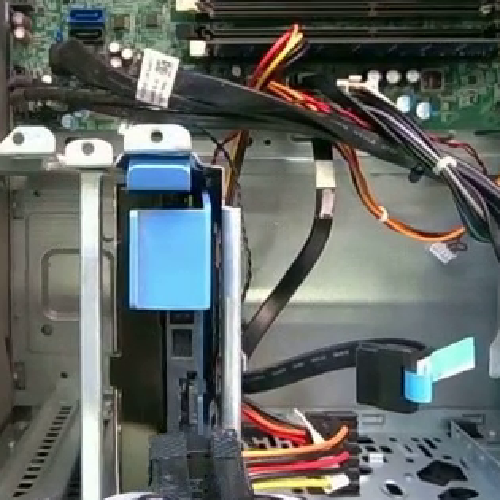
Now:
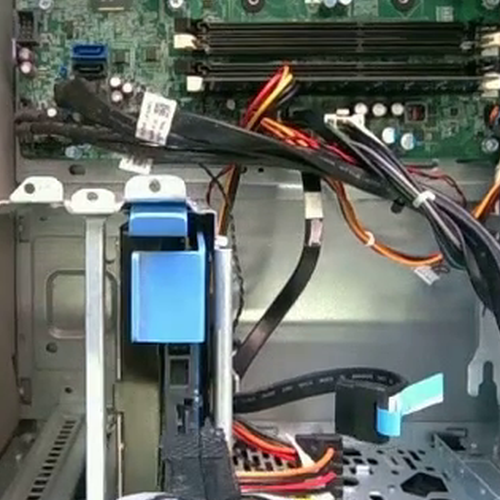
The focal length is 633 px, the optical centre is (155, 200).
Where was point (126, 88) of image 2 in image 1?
[125, 54]
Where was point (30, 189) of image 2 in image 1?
[19, 140]
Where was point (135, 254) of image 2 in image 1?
[134, 212]
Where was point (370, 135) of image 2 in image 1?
[385, 100]
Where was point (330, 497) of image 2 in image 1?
[346, 479]
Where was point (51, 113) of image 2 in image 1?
[46, 80]
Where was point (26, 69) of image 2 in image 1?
[20, 34]
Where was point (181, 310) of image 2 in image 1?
[184, 273]
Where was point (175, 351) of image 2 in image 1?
[177, 320]
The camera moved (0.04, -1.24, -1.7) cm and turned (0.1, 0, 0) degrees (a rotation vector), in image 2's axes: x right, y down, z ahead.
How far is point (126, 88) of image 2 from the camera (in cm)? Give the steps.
In image 1: (125, 54)
Lens distortion: small
Corrected for the turn = (125, 54) rotated by (-0.1, 0, 0) degrees = (125, 55)
Disparity in y = 55 - 88 = -33 px
Pixels from centre = 55 - 200 = -145 px
Depth = (focal length * move down - pixels from centre * move ahead) / disparity = (633 * (-1.24) - (-145) * (-1.7)) / (-33) = (-784.92 - 246.5) / (-33) = -1031.42 / (-33) = 31.3 cm
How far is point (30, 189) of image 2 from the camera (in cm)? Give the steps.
In image 1: (19, 140)
Lens distortion: small
Corrected for the turn = (19, 140) rotated by (-0.1, 0, 0) degrees = (19, 141)
Disparity in y = 141 - 189 = -48 px
Pixels from centre = 141 - 200 = -59 px
Depth = (focal length * move down - pixels from centre * move ahead) / disparity = (633 * (-1.24) - (-59) * (-1.7)) / (-48) = (-784.92 - 100.3) / (-48) = -885.22 / (-48) = 18.4 cm
